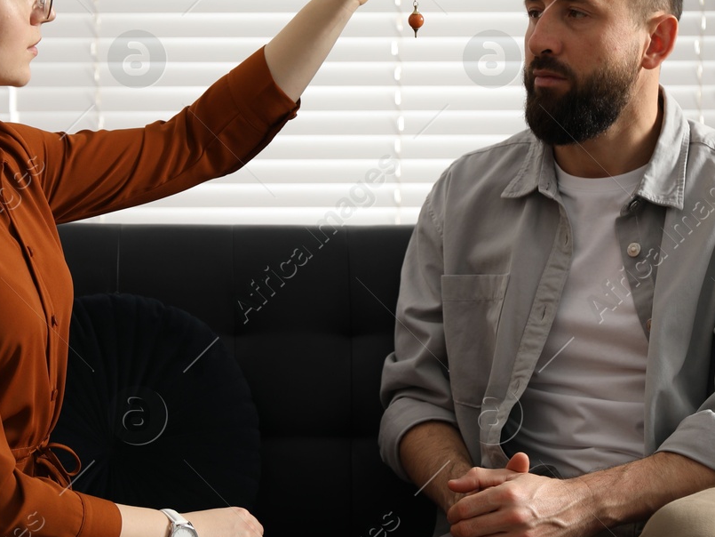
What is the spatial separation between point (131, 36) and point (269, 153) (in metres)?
0.40

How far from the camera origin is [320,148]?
8.84ft

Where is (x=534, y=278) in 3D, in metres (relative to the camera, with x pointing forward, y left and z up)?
(1.82, -0.26, -0.01)

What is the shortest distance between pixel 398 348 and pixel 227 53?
102 centimetres

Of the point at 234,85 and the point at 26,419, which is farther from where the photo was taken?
the point at 234,85

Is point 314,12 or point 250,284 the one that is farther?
point 250,284

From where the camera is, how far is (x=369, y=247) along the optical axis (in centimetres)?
200

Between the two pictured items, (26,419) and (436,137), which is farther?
(436,137)

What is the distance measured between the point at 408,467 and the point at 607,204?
50 cm

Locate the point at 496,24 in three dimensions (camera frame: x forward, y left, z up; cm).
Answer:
(265, -31, 54)

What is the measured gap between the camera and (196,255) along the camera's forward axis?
6.50 ft

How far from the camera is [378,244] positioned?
201 centimetres

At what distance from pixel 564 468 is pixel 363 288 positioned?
1.47 feet

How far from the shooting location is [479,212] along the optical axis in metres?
1.90

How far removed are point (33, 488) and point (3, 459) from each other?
51 millimetres

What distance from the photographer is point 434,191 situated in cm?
195

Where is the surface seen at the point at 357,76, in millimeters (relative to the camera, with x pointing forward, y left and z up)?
(2669, 0, 425)

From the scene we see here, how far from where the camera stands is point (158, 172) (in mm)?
1693

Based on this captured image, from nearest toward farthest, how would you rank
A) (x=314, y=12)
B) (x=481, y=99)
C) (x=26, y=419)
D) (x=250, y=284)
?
(x=26, y=419)
(x=314, y=12)
(x=250, y=284)
(x=481, y=99)

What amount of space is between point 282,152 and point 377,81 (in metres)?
0.26

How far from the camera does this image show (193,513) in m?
1.53

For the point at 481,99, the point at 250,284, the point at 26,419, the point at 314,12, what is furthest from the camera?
the point at 481,99

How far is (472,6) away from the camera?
2643 mm
